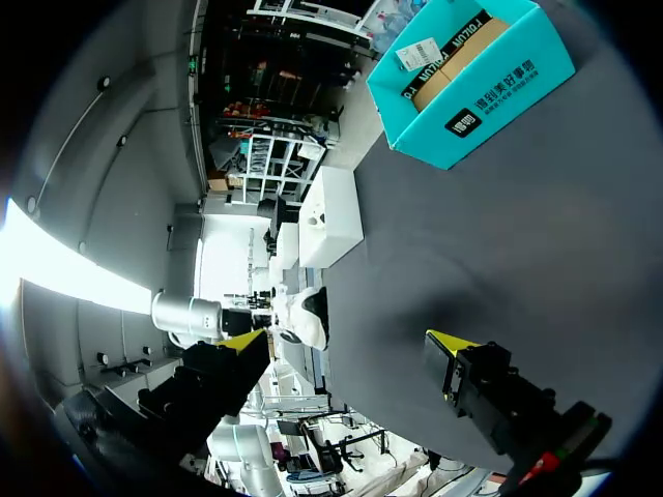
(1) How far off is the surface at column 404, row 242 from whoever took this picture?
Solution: That's 56.0 centimeters.
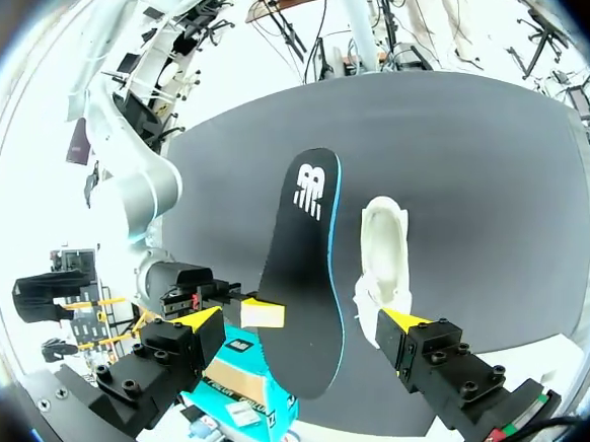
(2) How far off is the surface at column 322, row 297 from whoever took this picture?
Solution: That's 16.8 centimeters.
